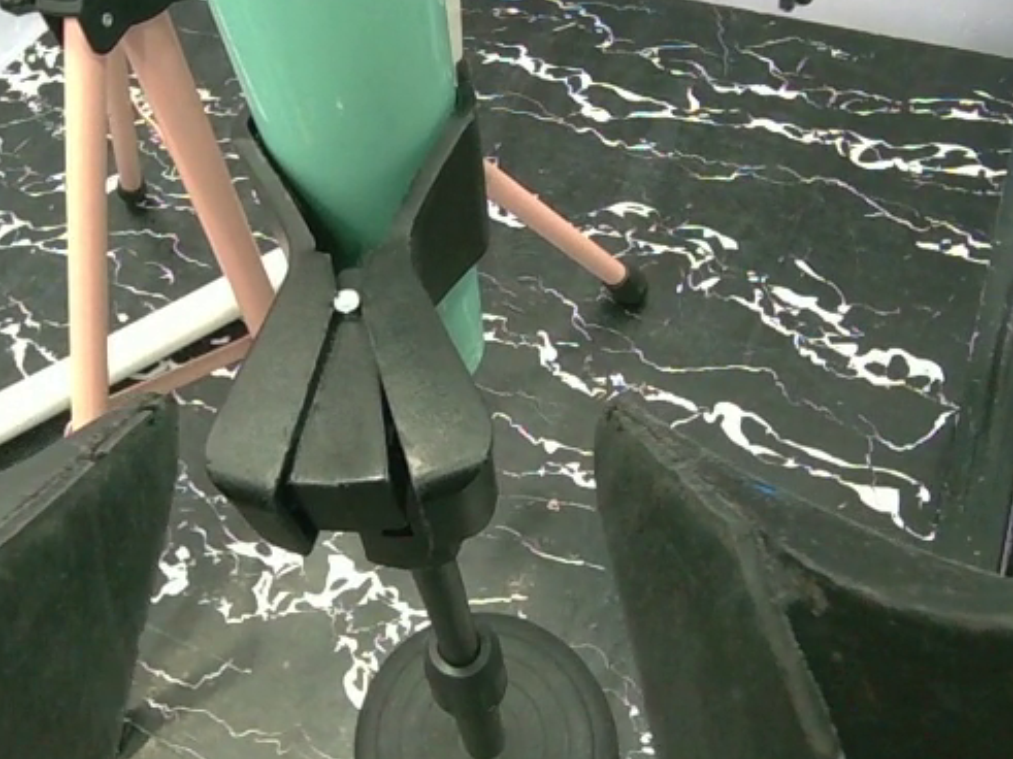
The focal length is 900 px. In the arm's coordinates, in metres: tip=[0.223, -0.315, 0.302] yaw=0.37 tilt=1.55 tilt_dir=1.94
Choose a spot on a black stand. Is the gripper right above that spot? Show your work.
Black stand: pixel (349, 448)
Spot straight below the gripper: (382, 413)
Gap right in the picture ≈ -0.002 m
Gap up in the picture ≈ -0.019 m
Picture right, in the arm's axes = (cos(yaw), sin(yaw)) = (cos(0.37), sin(0.37)) = (0.932, 0.362)
Picture up, in the arm's axes = (-sin(yaw), cos(yaw)) = (-0.362, 0.932)
Move = gap right × picture right + gap up × picture up = -0.002 × (0.932, 0.362) + (-0.019) × (-0.362, 0.932) = (0.005, -0.018) m
Goal = tip + move = (0.223, -0.315) + (0.005, -0.018) = (0.228, -0.333) m
Distance to move = √(0.005² + (-0.018)²) = 0.019 m
Lined up (within 0.02 m)? 0.019 < 0.02, so yes
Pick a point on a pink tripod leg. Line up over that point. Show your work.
Pink tripod leg: pixel (628, 287)
Spot straight below the gripper: (382, 413)
Gap right in the picture ≈ 0.099 m
Gap up in the picture ≈ 0.232 m
Picture right, in the arm's axes = (cos(yaw), sin(yaw)) = (cos(0.37), sin(0.37)) = (0.932, 0.362)
Picture up, in the arm's axes = (-sin(yaw), cos(yaw)) = (-0.362, 0.932)
Move = gap right × picture right + gap up × picture up = 0.099 × (0.932, 0.362) + 0.232 × (-0.362, 0.932) = (0.008, 0.252) m
Goal = tip + move = (0.223, -0.315) + (0.008, 0.252) = (0.231, -0.063) m
Distance to move = √(0.008² + 0.252²) = 0.252 m
Lined up before moving (within 0.02 m)? 0.252 ≥ 0.02, so no
